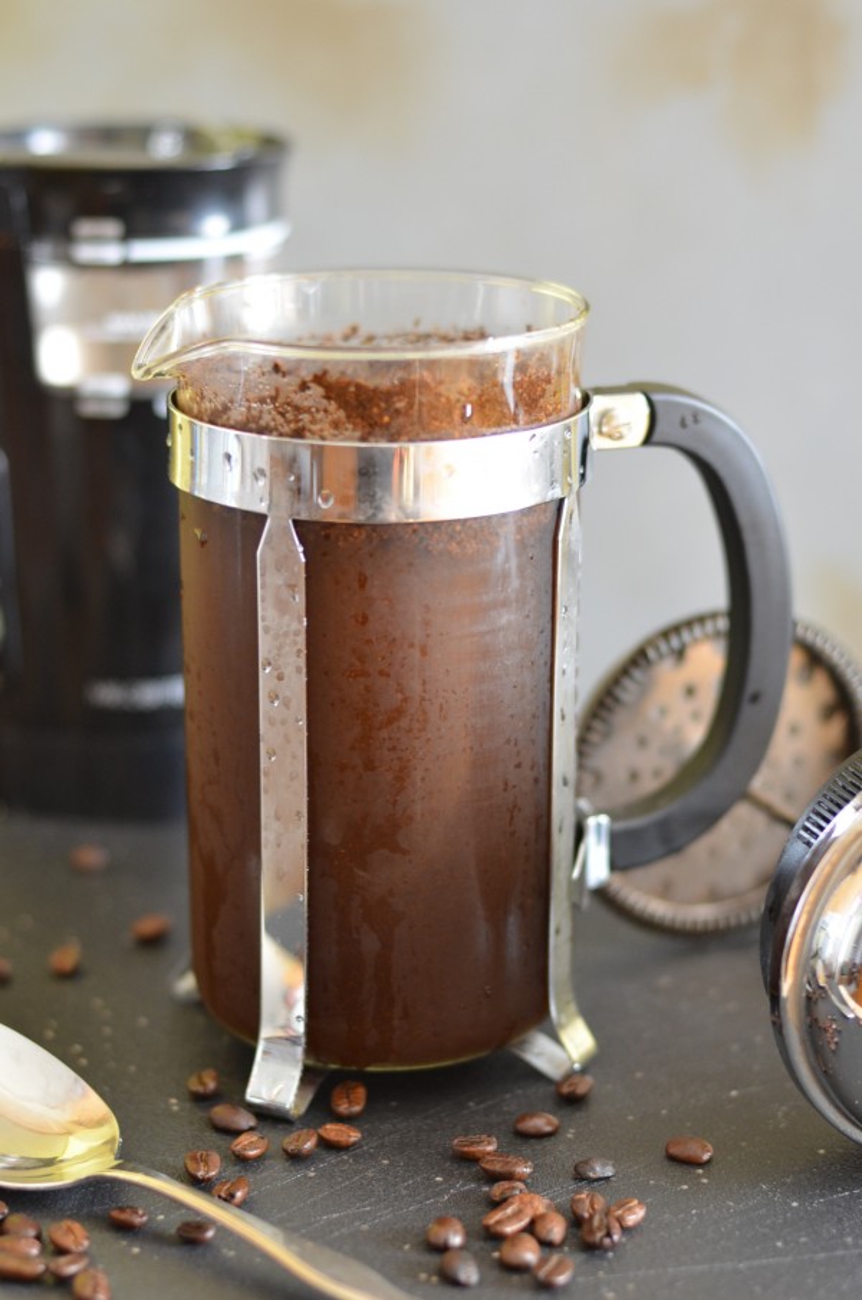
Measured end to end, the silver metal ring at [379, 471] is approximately 0.10 meters.
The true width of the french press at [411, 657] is 0.15 meters.
